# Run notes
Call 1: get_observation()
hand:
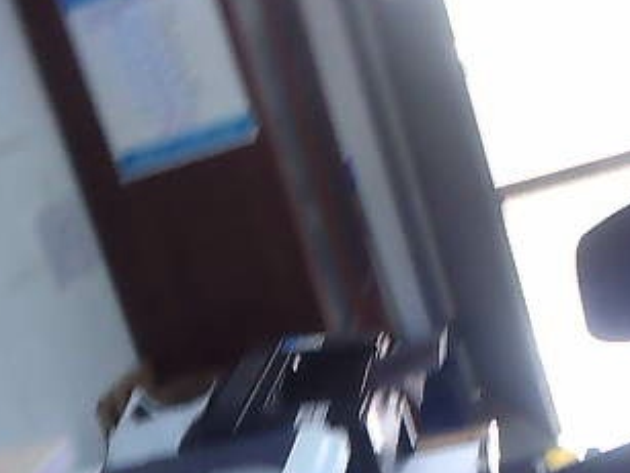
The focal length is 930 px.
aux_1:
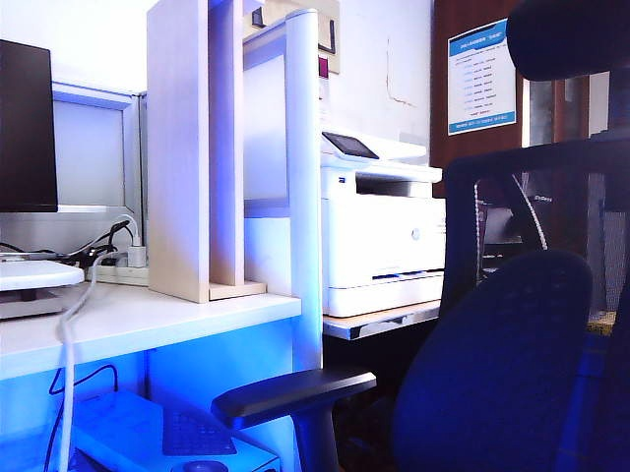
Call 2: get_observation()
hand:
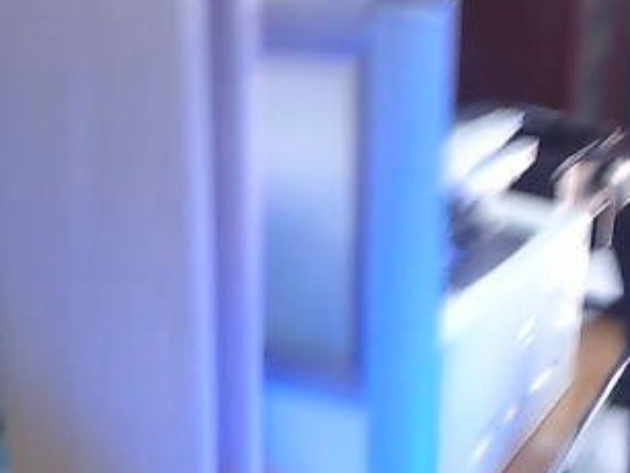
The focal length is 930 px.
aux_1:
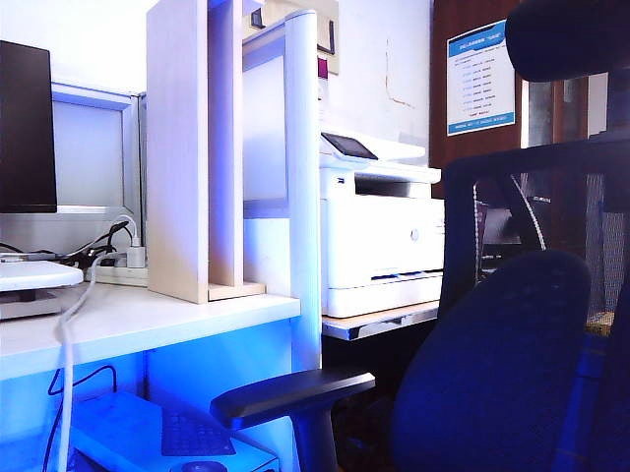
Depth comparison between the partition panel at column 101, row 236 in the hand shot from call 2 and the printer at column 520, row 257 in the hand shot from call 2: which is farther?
printer
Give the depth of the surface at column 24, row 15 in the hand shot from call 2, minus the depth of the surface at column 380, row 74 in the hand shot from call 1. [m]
-2.31
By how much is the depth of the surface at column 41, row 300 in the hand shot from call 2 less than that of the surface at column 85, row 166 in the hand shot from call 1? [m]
1.31
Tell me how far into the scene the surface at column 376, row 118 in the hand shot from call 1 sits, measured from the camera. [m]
2.96
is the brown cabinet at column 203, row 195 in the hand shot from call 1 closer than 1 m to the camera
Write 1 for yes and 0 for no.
0
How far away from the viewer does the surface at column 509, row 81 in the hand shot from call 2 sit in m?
2.10
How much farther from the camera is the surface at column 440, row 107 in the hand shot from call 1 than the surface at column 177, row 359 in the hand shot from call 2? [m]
2.34
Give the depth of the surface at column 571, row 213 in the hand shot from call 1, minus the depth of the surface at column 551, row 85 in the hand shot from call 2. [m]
1.07
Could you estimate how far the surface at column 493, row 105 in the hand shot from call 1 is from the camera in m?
3.04
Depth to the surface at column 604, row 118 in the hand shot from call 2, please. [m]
2.32
